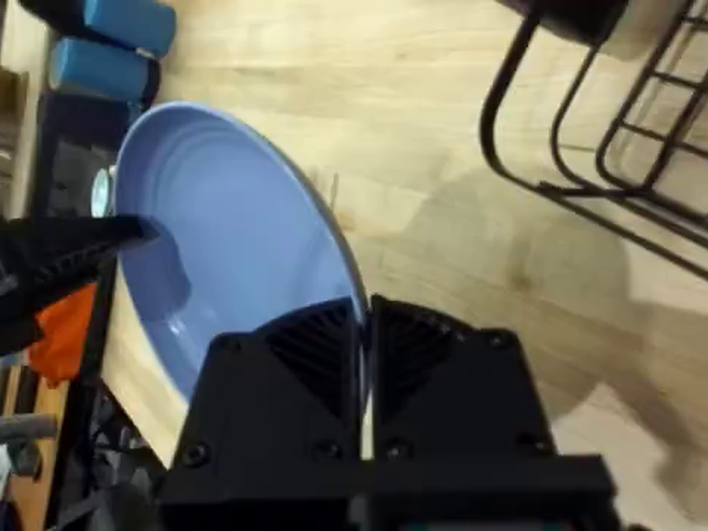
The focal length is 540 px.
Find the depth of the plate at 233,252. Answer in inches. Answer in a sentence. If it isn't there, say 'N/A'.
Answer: Measured from the camera, the plate at 233,252 is 9.4 inches away.
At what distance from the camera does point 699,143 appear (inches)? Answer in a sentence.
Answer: The camera sees point 699,143 at a depth of 10.6 inches.
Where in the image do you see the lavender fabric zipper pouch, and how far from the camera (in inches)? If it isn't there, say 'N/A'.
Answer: N/A
